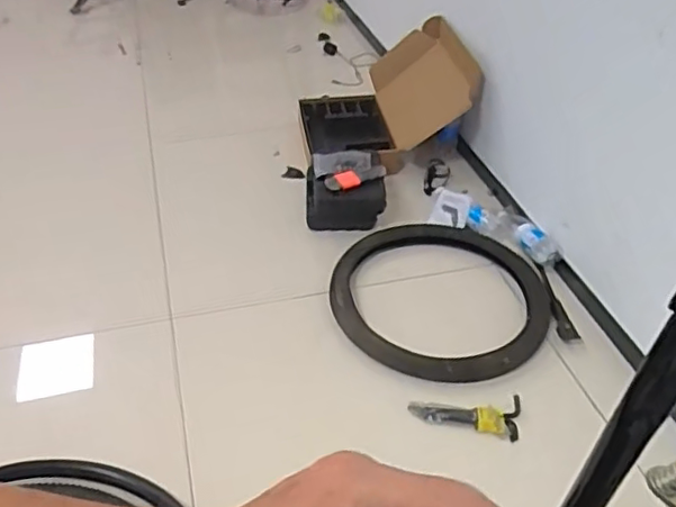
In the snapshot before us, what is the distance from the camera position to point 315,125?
2.027m

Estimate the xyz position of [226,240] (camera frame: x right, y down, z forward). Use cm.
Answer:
(-36.7, -4.6, 210.3)

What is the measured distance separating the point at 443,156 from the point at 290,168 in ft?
1.510

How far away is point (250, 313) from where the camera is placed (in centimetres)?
150.0

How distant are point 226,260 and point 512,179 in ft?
3.053

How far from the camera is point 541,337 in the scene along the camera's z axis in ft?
4.662

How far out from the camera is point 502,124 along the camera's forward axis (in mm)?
1793

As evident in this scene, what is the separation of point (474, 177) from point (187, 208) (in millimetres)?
943

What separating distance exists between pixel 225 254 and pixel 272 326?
661 mm

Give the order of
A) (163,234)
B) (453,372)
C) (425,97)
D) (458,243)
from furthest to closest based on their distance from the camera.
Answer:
(163,234)
(425,97)
(458,243)
(453,372)

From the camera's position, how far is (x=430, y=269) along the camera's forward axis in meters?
1.580

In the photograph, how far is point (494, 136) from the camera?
181.1cm

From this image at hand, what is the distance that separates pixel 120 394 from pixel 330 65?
1549 millimetres

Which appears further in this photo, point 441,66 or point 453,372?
point 441,66

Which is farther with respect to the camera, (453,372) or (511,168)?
(511,168)

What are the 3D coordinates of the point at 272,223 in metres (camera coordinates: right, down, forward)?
(-0.207, -0.097, 2.030)

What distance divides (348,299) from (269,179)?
2.127 ft

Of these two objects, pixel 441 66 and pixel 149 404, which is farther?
pixel 441 66

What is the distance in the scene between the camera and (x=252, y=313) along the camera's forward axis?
4.913ft

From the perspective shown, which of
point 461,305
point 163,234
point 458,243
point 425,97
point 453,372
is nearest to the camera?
point 453,372

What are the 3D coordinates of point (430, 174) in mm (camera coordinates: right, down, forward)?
(257, -224, 1860)

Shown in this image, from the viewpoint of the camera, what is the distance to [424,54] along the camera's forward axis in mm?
1971

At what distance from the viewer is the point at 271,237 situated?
2.038 metres
